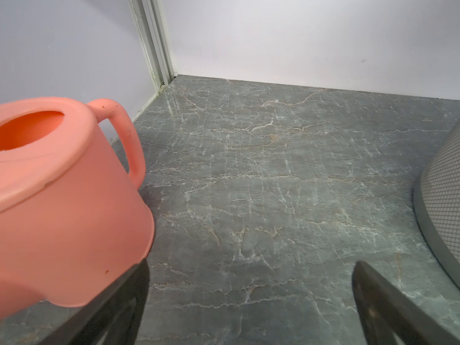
Operator: From the wrist camera's view, on which side of the gripper, left or right, could another object sit while sharing the pink handle's side?
Robot: Left
Operator: After mirroring the image top-to-bottom, is the pink handle on the right or left side?
Robot: Left
